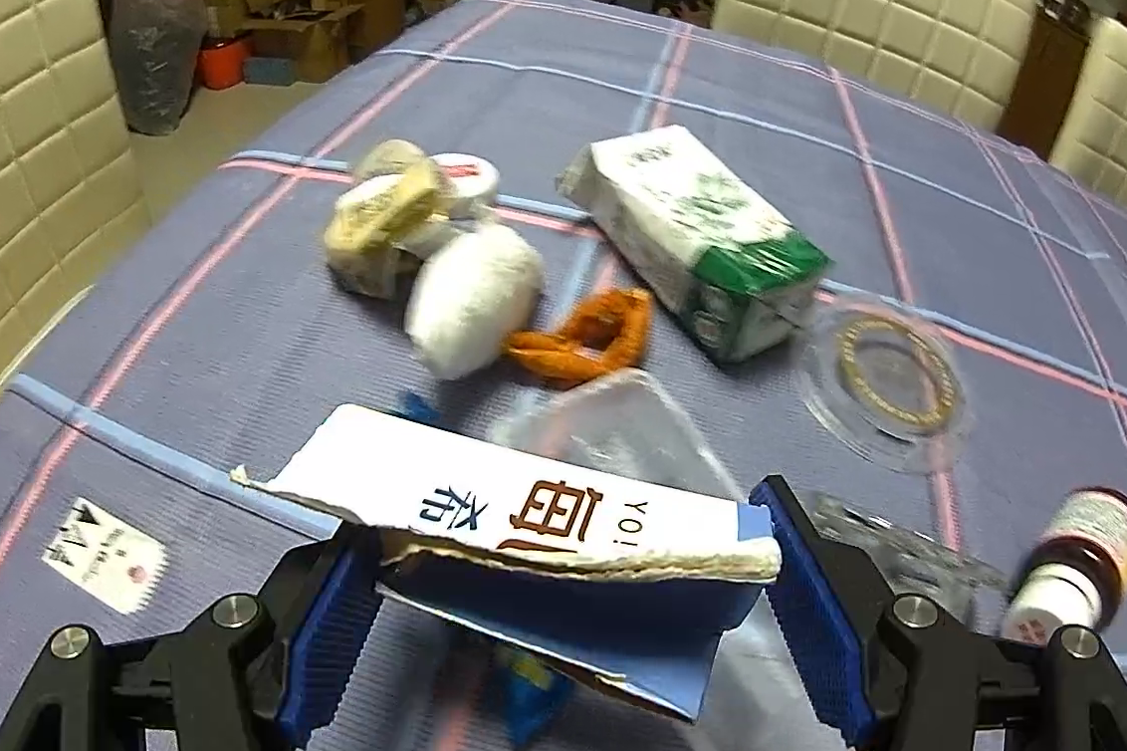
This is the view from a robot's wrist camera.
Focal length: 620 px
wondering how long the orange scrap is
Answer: 0.048 meters
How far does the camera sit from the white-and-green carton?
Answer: 0.209 meters
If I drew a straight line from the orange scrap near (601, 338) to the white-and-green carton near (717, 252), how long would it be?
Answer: 0.051 meters
